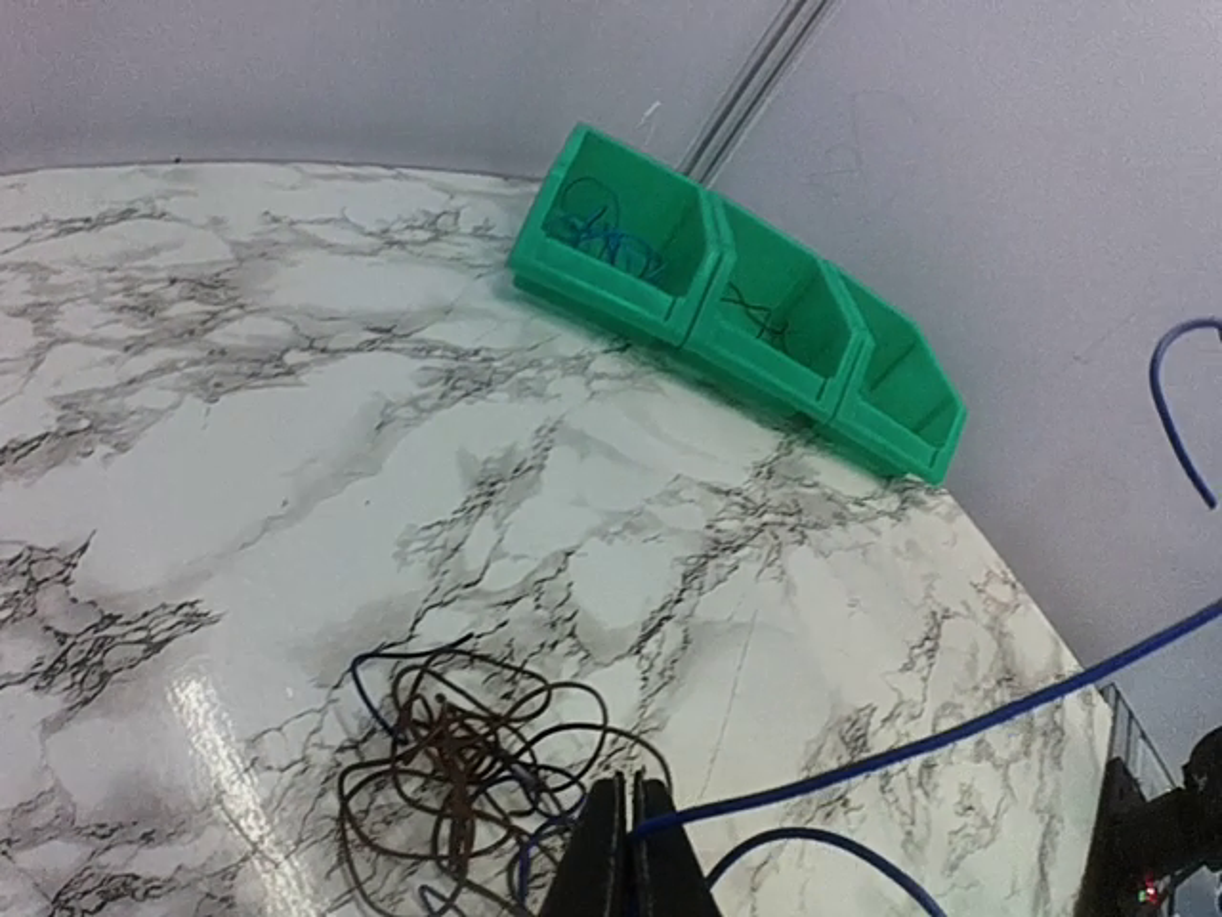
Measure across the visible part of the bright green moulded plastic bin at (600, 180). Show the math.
Actual span ≈ 12.0 cm
Edge pixels: (537, 199), (709, 287)
Apparent span = sqrt((709 - 537)^2 + (287 - 199)^2) = 193 px
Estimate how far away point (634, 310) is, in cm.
38.5
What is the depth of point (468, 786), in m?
0.18
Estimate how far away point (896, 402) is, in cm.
53.9
